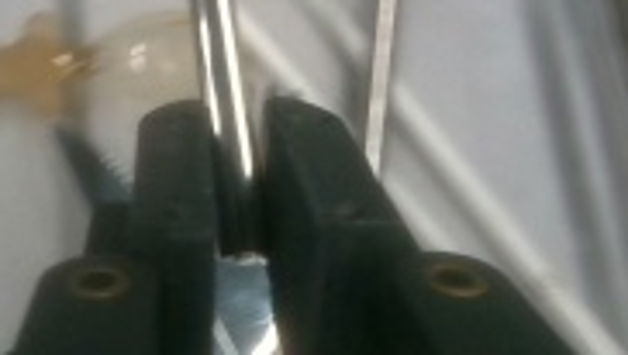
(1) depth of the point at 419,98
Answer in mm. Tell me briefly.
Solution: The depth of the point at 419,98 is 206 mm.
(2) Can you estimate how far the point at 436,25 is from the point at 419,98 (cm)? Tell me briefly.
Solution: distance from the point at 419,98 to the point at 436,25 is roughly 2.2 cm
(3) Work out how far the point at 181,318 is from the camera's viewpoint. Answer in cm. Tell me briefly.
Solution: In this image, the depth of the point at 181,318 is roughly 7.3 cm.
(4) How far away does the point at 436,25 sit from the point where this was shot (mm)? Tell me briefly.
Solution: Relative to the camera, the point at 436,25 sits at a depth of 212 mm.
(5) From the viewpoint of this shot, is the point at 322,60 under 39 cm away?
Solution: yes
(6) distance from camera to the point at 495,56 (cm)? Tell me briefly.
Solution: The point at 495,56 has a depth from the camera of 21.4 cm.
